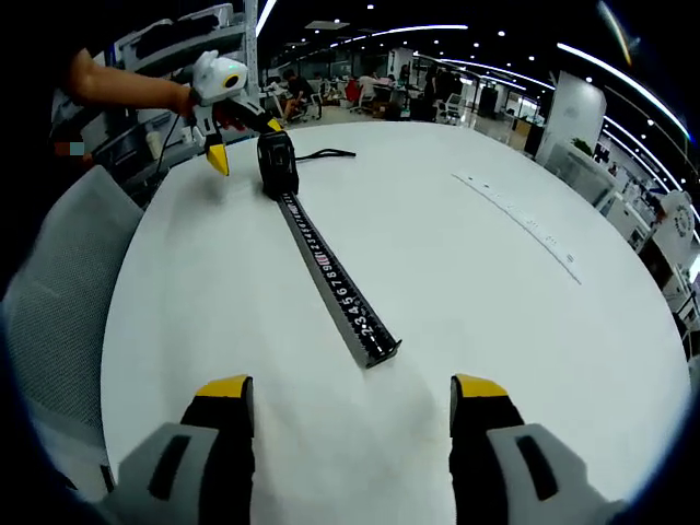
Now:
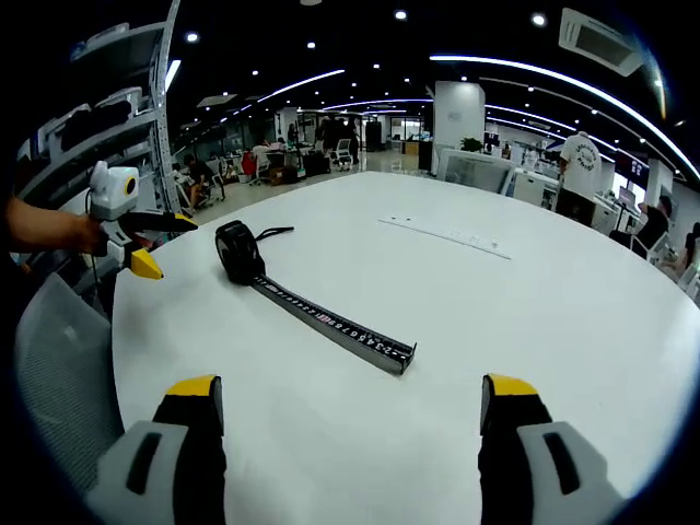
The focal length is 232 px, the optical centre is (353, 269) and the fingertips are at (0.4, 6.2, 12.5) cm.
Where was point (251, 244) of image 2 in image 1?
[286, 157]
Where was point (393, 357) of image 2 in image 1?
[367, 344]
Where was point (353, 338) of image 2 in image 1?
[337, 297]
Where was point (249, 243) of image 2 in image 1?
[285, 156]
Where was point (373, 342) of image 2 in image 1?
[357, 312]
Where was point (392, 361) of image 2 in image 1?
[364, 348]
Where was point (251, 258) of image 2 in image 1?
[284, 172]
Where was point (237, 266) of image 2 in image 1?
[268, 176]
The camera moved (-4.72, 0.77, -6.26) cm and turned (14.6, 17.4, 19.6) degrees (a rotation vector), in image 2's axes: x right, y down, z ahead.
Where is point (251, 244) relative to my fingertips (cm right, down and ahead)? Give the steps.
Match in image 1: (286, 157)
Lens distortion: large, but it mostly cancels out here
Corrected for the turn = (286, 157) rotated by (-14.6, -17.4, -19.6) degrees = (181, 253)
Parallax in x = 181 − 251 = -70 px
Pixels from centre = 181 − 353 = -172 px
Depth = (focal length × move right − pixels from centre × move ahead) / parallax = (232 × (-4.72) − (-172) × (-6.26)) / (-70) = (-1095.04 − 1076.72) / (-70) = -2171.76 / (-70) = 31.0 cm
Right of the camera ≈ -14.8 cm
Down from the camera ≈ -3.6 cm
From the fingertips = (right, down, depth) − fingertips = (-14.8, -3.6, 31.0) − (0.4, 6.2, 12.5) = (-15.2, -9.8, 18.5) cm
Would the fingertips close on that exact spot? no
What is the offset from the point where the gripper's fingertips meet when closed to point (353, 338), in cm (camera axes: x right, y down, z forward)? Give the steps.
Match in image 1: (337, 297)
Lens distortion: small
Corrected for the turn = (337, 297) rotated by (-14.6, -17.4, -19.6) degrees = (283, 381)
Parallax in x = 283 − 353 = -70 px
Pixels from centre = 283 − 353 = -70 px
Depth = (focal length × move right − pixels from centre × move ahead) / parallax = (232 × (-4.72) − (-70) × (-6.26)) / (-70) = (-1095.04 − 438.2) / (-70) = -1533.24 / (-70) = 21.9 cm
Right of the camera ≈ 0.0 cm
Down from the camera ≈ 6.7 cm
From the fingertips = (right, down, depth) − fingertips = (0.0, 6.7, 21.9) − (0.4, 6.2, 12.5) = (-0.4, 0.5, 9.4) cm
Would the fingertips close on that exact spot? no
